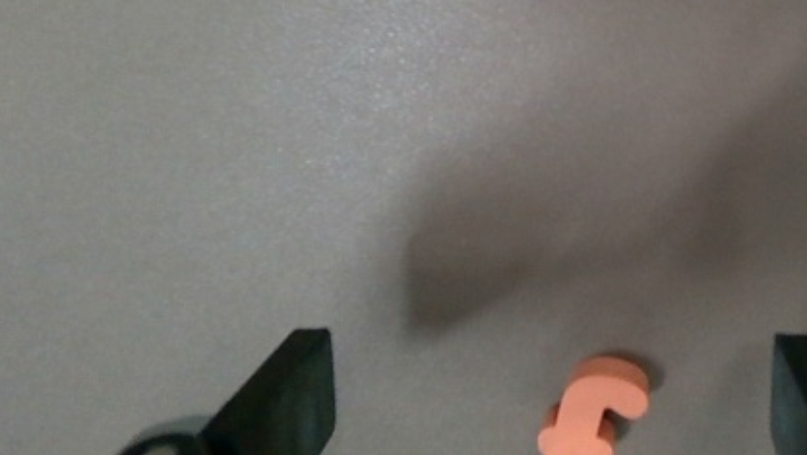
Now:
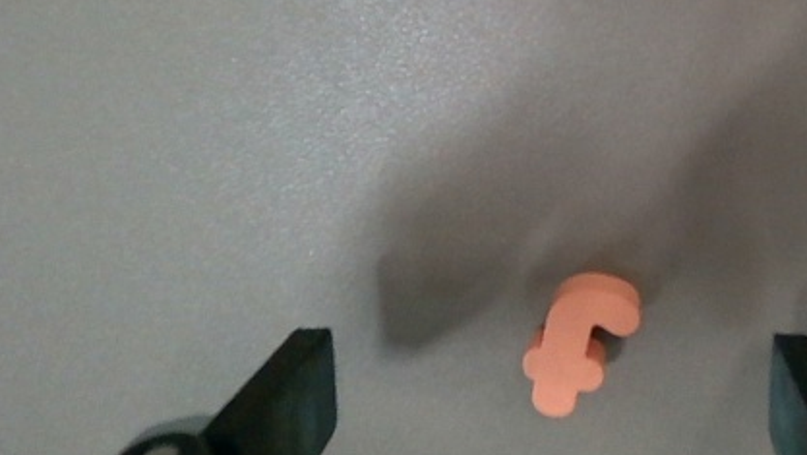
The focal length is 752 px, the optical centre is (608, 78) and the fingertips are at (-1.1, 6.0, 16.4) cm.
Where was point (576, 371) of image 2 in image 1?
[587, 450]
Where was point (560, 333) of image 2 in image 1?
[573, 415]
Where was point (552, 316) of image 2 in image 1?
[566, 397]
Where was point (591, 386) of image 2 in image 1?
out of view
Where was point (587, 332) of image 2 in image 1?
[599, 414]
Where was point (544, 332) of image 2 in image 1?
[559, 411]
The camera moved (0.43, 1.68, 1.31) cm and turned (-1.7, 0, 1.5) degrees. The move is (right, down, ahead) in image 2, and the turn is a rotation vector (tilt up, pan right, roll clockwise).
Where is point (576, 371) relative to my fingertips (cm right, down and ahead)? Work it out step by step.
Match in image 1: (587, 450)
Lens distortion: small
With the camera's turn undone = (587, 450) rotated by (1.7, 0, -1.5) degrees = (597, 423)
Disparity in y = 423 - 371 = 52 px
Pixels from centre = 423 - 78 = 345 px
Depth = (focal length · move down - pixels from centre · move ahead) / disparity = (752 · 1.68 - 345 · 1.31) / 52 = (1263.36 - 451.95) / 52 = 811.41 / 52 = 15.6 cm
Right of the camera = (x - centre x) · depth / focal length = (576 - 608) · 15.6 / 752 = -0.7 cm
Down from the camera = (y - centre y) · depth / focal length = (371 - 78) · 15.6 / 752 = 6.1 cm
From the fingertips = (right, down, depth) - fingertips = (-0.7, 6.1, 15.6) - (-1.1, 6.0, 16.4) = (0.4, 0.1, -0.8) cm
Would the fingertips close on that exact spot? yes
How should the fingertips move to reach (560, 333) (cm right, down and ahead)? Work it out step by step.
Match in image 1: (573, 415)
Lens distortion: small
With the camera's turn undone = (573, 415) rotated by (1.7, 0, -1.5) degrees = (582, 389)
Disparity in y = 389 - 333 = 56 px
Pixels from centre = 389 - 78 = 311 px
Depth = (focal length · move down - pixels from centre · move ahead) / disparity = (752 · 1.68 - 311 · 1.31) / 56 = (1263.36 - 407.41) / 56 = 855.95 / 56 = 15.3 cm
Right of the camera = (x - centre x) · depth / focal length = (560 - 608) · 15.3 / 752 = -1.0 cm
Down from the camera = (y - centre y) · depth / focal length = (333 - 78) · 15.3 / 752 = 5.2 cm
From the fingertips = (right, down, depth) - fingertips = (-1.0, 5.2, 15.3) - (-1.1, 6.0, 16.4) = (0.1, -0.8, -1.1) cm
Would the fingertips close on that exact spot? yes
